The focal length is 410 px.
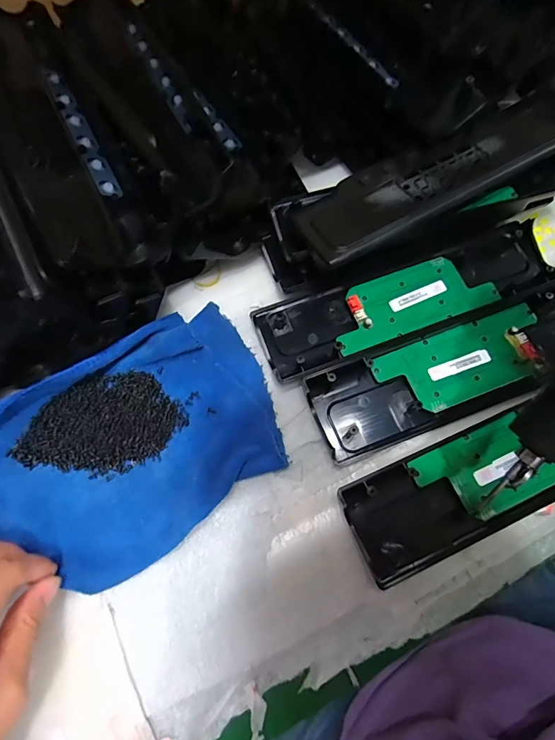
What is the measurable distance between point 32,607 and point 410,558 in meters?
0.23

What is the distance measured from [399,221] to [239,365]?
6.16 inches

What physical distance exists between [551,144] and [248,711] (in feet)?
1.48

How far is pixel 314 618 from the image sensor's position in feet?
0.85

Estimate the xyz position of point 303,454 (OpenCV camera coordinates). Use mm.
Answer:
(19, 62, 297)

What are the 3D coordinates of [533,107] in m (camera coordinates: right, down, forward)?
(0.229, -0.234, 0.365)

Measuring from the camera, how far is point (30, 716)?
0.24 meters

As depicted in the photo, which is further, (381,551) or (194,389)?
(194,389)

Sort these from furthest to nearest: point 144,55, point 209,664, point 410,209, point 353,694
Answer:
point 353,694, point 144,55, point 410,209, point 209,664

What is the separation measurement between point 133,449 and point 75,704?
0.505ft

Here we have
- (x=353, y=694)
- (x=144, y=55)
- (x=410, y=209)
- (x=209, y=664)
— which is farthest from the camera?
(x=353, y=694)

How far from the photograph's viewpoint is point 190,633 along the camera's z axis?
0.26 meters

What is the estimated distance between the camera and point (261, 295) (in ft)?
1.12

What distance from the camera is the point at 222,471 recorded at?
11.07 inches

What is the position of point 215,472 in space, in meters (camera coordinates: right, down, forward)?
(-0.043, 0.071, 0.280)

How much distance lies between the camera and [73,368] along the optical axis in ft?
0.94

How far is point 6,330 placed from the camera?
0.822 ft

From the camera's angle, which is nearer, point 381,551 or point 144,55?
point 381,551

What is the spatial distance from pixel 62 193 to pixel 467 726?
0.48m

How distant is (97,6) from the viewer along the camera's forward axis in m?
0.35

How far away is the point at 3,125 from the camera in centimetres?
27.0

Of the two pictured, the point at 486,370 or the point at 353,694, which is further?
the point at 353,694

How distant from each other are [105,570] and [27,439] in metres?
0.11
